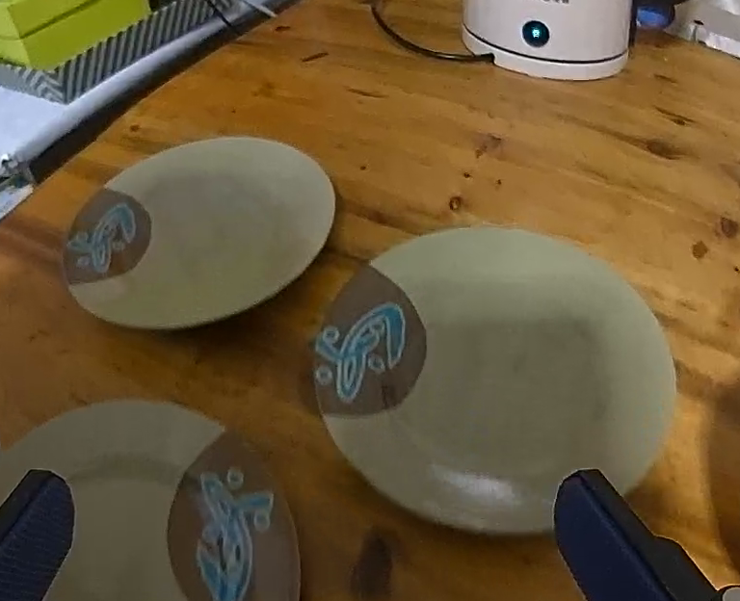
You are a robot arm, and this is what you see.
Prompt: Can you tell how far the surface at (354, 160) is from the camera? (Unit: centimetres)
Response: Maybe 35.5 cm.

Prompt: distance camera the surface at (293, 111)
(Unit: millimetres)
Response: About 398 mm from the camera.

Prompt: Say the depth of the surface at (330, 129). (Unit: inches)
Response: I'd say 14.9 in.

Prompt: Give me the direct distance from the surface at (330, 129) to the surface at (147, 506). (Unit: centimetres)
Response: It comes to 26.4 cm.

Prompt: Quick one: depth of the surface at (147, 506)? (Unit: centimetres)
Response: Estimated at 21.1 cm.

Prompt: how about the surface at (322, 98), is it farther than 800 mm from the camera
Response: No

